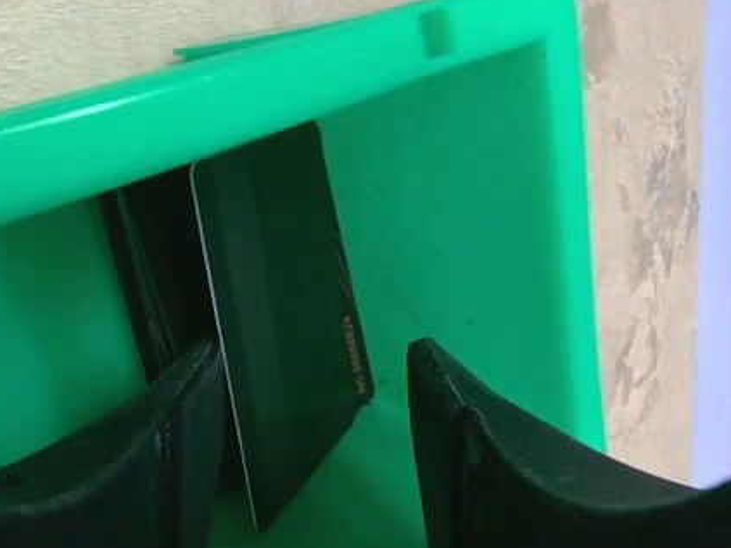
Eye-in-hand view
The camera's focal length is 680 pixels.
> Say the depth of point (441, 294).
16.2 cm
> What's the z-distance of point (448, 531) from the camera?
10.7 cm
> What's the depth of point (121, 256) in this frame?
14.8 cm
